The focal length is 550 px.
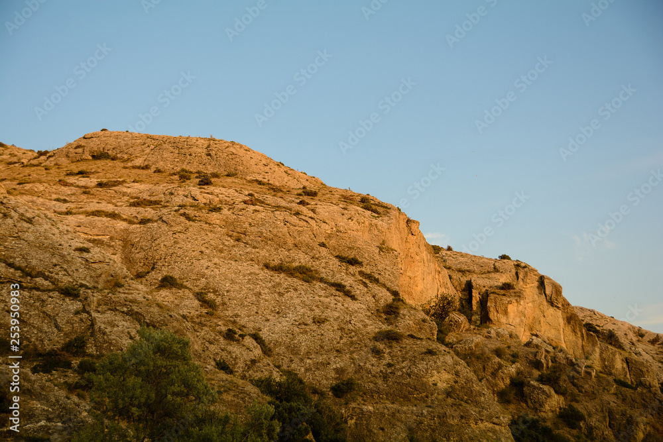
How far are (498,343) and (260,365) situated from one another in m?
20.8

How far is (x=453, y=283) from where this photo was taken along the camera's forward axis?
62.0 metres

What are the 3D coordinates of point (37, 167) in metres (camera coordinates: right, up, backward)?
(-30.14, 5.51, -56.12)

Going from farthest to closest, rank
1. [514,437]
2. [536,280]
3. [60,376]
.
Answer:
[536,280] → [514,437] → [60,376]

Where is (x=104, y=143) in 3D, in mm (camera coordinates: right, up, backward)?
(-25586, 8740, -61688)

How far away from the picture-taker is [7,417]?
2181 cm

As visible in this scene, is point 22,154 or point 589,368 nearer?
point 589,368

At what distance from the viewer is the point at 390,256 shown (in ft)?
164

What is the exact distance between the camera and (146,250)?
1634 inches

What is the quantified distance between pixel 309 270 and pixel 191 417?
864 inches

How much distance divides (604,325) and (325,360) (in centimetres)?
5277

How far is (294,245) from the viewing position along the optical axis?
1812 inches

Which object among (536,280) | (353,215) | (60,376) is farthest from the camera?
(536,280)

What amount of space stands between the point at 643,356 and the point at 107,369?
180ft

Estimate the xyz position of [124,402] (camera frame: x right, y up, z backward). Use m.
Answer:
(-8.28, -7.28, -21.94)

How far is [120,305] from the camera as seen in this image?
31.5 metres

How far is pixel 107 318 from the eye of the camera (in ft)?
98.6

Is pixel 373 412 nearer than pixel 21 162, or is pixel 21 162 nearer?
pixel 373 412

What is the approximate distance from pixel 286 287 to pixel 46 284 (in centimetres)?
1610

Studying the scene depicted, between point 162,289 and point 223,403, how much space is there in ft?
43.9

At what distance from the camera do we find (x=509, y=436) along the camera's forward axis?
32.2 meters

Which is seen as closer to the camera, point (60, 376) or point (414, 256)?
point (60, 376)

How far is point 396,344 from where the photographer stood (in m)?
37.6
